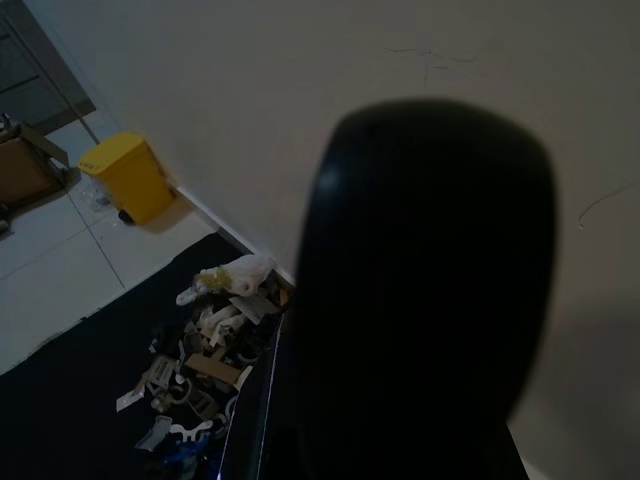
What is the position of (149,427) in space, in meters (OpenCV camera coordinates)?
(-0.387, 0.446, 0.932)

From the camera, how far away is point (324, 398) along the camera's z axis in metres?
0.066

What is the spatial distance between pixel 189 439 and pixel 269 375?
943 millimetres

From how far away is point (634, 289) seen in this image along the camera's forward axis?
0.293 metres

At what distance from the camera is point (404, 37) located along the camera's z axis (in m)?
0.319

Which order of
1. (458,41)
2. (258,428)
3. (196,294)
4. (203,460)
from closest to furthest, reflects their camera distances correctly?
(258,428), (458,41), (203,460), (196,294)

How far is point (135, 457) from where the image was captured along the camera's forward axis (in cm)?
89.0

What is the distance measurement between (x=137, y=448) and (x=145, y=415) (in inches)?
2.97

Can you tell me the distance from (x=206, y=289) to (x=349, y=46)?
79.0 cm

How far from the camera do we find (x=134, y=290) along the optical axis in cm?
129.7

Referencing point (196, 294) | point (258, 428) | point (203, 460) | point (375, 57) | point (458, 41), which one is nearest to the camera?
point (258, 428)

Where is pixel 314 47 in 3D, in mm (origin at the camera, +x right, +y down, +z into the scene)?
(-3, -187, 406)

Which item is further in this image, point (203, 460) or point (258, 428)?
point (203, 460)

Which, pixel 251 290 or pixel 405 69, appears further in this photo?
pixel 251 290

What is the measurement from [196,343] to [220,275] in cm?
18.7

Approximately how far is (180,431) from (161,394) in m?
0.107

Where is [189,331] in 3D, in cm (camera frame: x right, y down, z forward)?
(-33.6, 25.6, 106.5)

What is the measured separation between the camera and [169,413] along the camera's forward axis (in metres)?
0.938

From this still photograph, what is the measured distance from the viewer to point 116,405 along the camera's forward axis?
99.8cm

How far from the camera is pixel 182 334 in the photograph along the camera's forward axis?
1.060 m

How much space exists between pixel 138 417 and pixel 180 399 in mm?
114

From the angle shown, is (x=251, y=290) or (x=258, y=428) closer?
(x=258, y=428)

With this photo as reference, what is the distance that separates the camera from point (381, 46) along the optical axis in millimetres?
342
